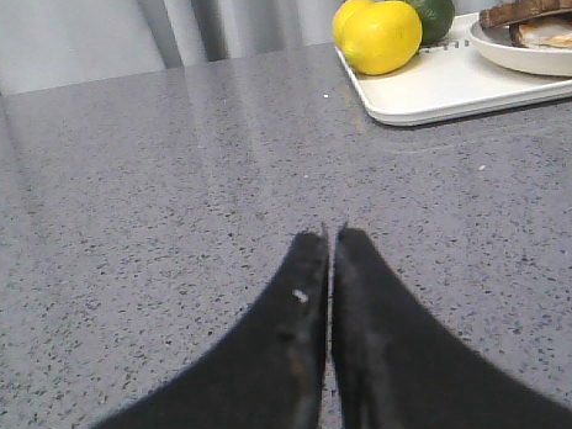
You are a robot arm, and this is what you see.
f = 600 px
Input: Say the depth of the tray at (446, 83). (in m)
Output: 0.504 m
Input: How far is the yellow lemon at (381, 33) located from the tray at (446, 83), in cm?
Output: 7.1 cm
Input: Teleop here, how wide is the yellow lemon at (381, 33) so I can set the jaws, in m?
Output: 0.077 m
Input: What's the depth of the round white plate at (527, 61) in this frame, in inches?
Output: 18.2 in
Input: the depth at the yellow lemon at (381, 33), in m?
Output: 0.523 m
